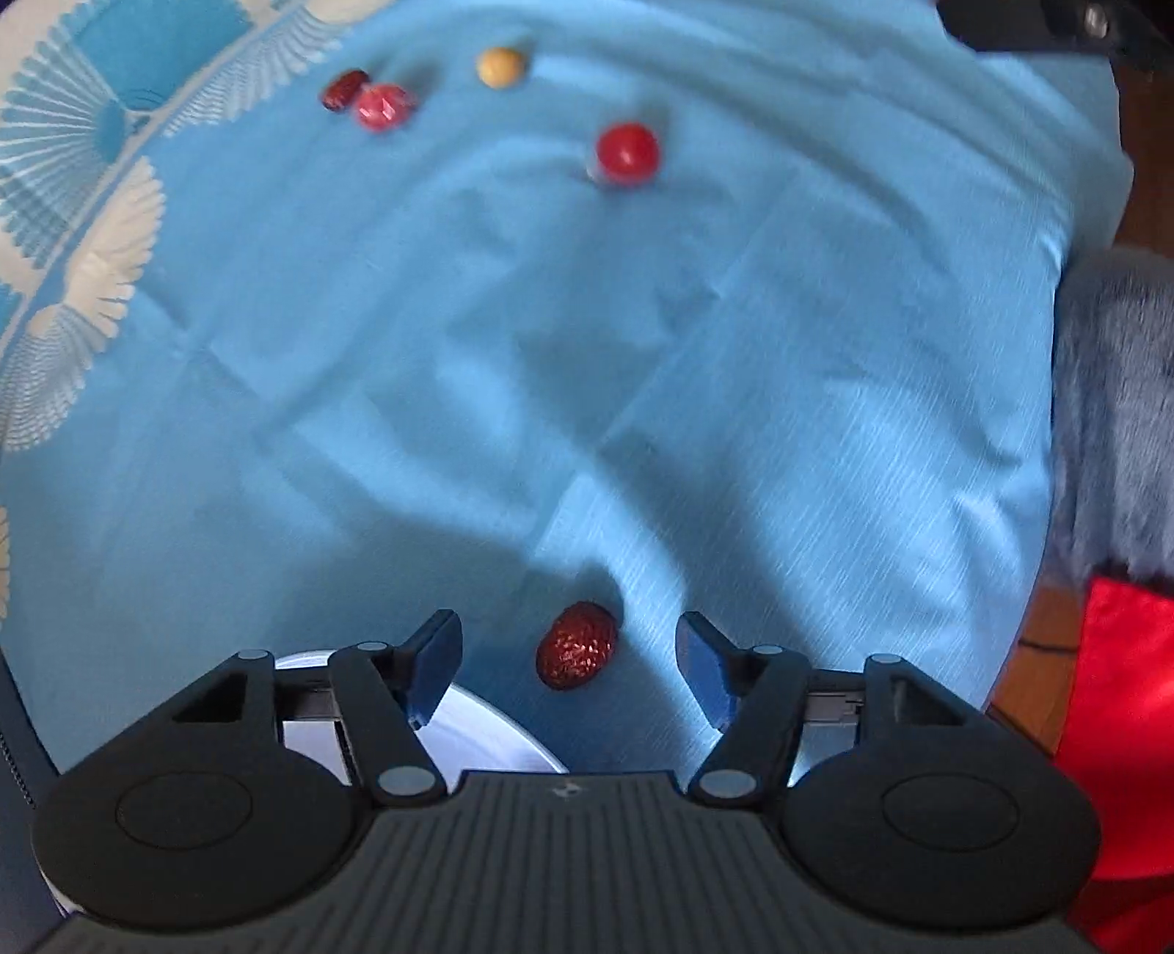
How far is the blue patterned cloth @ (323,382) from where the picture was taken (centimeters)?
22.9 centimeters
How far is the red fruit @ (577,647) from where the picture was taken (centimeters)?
17.1 centimeters
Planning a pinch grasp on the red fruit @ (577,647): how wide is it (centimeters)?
2.1 centimeters
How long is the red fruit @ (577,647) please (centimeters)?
3.2 centimeters
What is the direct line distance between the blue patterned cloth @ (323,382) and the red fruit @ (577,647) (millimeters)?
163 millimeters
